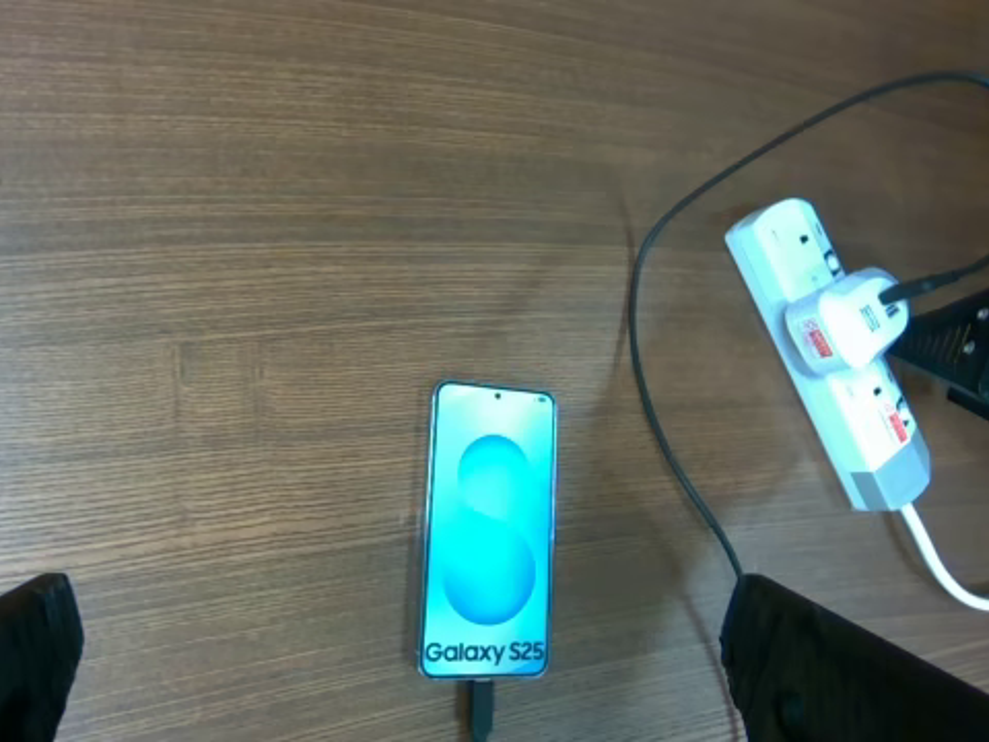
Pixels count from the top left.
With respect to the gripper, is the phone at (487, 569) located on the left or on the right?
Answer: right
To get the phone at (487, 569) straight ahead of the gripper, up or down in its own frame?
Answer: down
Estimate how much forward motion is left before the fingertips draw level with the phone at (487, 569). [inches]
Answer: 7.4
